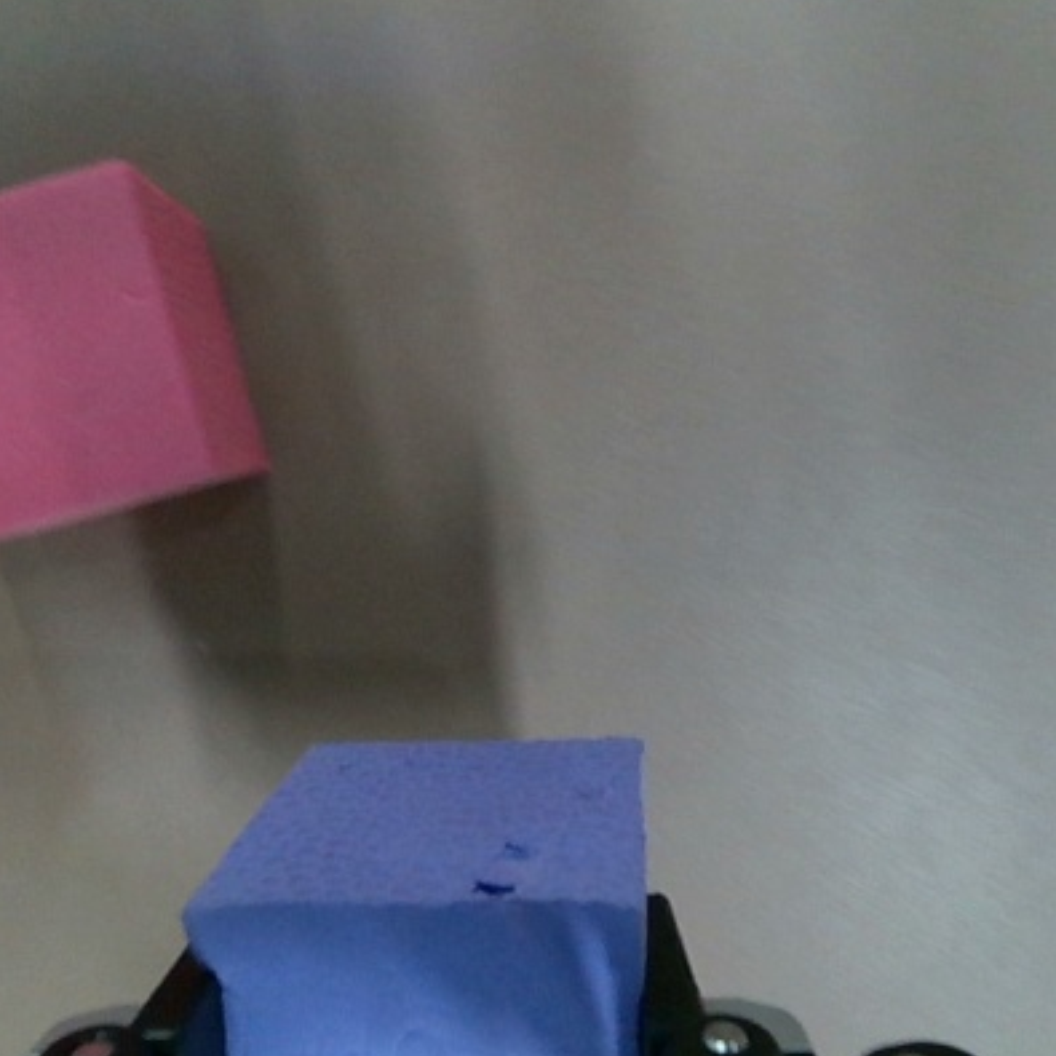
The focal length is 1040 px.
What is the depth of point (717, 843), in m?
0.26
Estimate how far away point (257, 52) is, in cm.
23.8
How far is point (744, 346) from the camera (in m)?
0.24
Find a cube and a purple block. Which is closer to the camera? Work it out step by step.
Cube: at (33, 330), depth ≈ 18.7 cm
Purple block: at (418, 931), depth ≈ 12.5 cm
Depths: 12.5 < 18.7
Closer to the camera: purple block
